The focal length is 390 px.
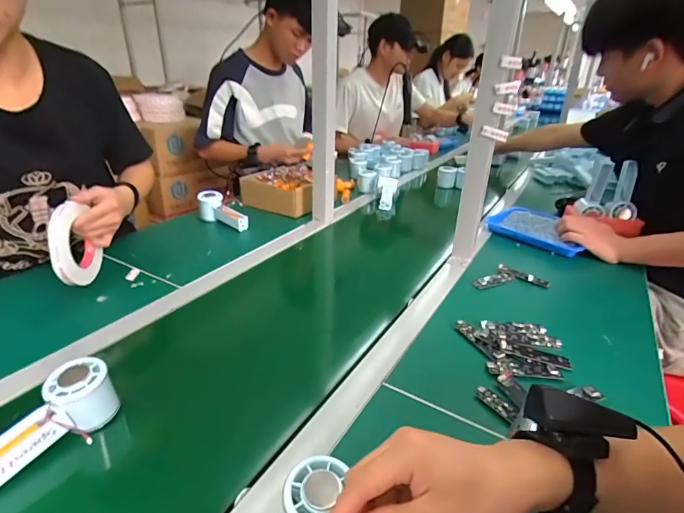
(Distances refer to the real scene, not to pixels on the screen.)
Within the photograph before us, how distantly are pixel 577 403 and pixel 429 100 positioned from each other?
2515 millimetres

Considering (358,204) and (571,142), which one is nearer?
(358,204)

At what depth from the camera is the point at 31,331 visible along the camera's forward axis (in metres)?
0.581

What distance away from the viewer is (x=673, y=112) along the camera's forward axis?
32.45 inches

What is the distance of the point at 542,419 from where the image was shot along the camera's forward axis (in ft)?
0.937

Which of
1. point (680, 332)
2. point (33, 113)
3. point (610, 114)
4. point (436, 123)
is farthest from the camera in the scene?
point (436, 123)

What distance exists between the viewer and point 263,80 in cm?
128.1

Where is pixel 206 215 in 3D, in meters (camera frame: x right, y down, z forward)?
(-0.327, -0.100, 0.942)

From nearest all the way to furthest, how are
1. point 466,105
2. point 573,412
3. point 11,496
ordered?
1. point 573,412
2. point 11,496
3. point 466,105

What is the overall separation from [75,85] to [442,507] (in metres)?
0.849

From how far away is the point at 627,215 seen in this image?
3.125 feet

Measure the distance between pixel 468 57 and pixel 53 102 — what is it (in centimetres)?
244.8

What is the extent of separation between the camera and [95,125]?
0.743 m

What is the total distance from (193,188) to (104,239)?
3.047ft

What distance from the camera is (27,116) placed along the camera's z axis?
2.044 ft

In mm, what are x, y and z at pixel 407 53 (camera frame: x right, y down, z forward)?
(286, -888, 1702)

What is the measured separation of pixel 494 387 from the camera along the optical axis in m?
0.475

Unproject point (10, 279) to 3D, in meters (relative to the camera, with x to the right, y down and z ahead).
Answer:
(-0.555, 0.038, 0.653)

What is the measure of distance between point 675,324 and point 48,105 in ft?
3.989

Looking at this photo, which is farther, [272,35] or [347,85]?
[347,85]

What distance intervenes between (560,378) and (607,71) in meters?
0.803

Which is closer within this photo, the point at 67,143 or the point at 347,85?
the point at 67,143

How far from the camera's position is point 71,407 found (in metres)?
0.391
